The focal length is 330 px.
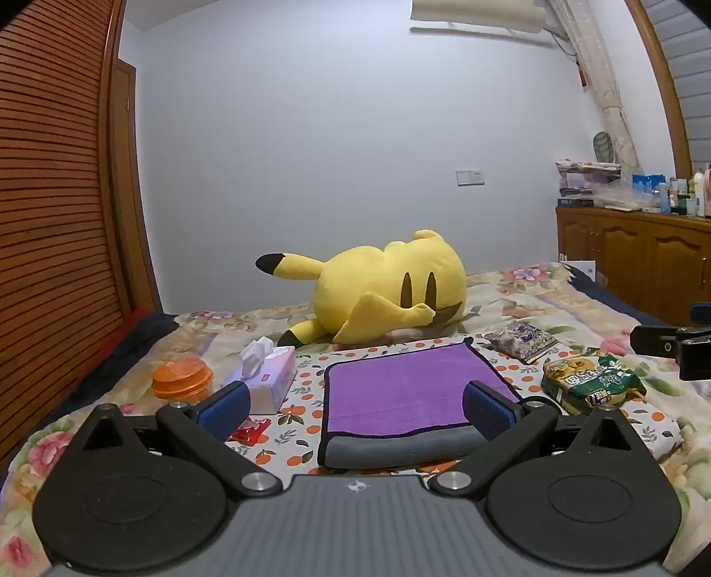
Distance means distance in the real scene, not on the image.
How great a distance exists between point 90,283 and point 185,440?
36.40 inches

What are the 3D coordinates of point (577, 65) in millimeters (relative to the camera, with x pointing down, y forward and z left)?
(-1687, 1433, -1520)

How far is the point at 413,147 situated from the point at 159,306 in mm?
1786

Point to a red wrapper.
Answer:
(250, 431)

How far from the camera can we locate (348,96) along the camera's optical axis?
159.0 cm

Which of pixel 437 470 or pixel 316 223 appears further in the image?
pixel 316 223

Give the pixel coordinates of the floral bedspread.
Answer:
[555, 301]

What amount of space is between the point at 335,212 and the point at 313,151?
37.1 centimetres

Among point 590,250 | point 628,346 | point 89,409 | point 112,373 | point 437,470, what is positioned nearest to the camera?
point 437,470

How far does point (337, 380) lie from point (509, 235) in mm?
1679

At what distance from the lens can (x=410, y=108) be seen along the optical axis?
5.320 feet

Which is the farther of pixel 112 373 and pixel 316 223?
pixel 316 223

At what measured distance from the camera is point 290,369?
585 mm

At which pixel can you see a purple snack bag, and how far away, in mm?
(522, 339), 578 mm

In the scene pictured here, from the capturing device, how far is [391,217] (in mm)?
1792

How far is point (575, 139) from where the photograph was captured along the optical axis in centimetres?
164.6

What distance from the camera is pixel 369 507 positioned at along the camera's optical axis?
5.5cm

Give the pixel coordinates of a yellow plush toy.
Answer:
[382, 293]

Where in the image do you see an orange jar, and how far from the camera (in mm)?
(181, 380), 338 mm

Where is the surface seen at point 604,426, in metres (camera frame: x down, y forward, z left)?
(0.036, 0.075, -0.074)

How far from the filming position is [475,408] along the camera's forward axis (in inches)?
4.78

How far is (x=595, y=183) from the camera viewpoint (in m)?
1.44

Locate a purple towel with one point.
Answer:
(400,390)
